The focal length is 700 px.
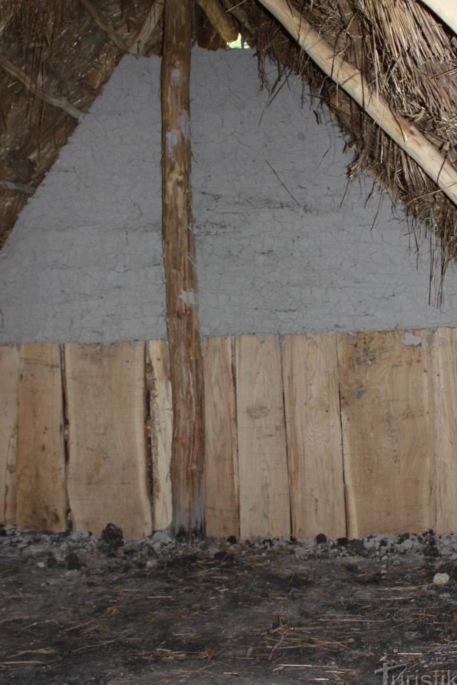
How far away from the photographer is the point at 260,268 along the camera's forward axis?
4101 millimetres

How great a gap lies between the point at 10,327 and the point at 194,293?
116 cm

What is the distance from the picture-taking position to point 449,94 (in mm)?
2473

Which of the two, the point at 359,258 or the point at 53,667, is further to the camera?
the point at 359,258

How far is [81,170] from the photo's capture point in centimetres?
420

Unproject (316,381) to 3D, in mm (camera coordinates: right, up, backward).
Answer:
(499, -218, -3982)

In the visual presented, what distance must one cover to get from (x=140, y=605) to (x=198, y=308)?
1640mm

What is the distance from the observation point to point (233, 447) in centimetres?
407

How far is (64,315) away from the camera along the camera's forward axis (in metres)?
4.23

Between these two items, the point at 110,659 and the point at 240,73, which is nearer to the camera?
the point at 110,659

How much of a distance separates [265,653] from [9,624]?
1.17 meters

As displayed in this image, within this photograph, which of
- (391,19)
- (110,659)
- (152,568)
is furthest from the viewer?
(152,568)

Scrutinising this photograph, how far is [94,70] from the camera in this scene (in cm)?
403

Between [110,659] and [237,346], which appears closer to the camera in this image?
[110,659]

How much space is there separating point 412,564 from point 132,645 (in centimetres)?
157

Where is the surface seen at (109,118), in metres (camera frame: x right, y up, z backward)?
(-0.71, 1.34, -4.18)

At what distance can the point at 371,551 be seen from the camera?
3.92 meters

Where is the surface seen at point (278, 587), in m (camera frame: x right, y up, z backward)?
(0.25, -1.20, -3.49)

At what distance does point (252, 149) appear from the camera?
410cm

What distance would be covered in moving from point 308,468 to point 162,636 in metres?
1.35

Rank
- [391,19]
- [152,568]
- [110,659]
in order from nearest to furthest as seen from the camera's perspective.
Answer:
1. [391,19]
2. [110,659]
3. [152,568]

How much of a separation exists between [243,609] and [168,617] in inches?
13.4

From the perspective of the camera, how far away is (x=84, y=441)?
417cm
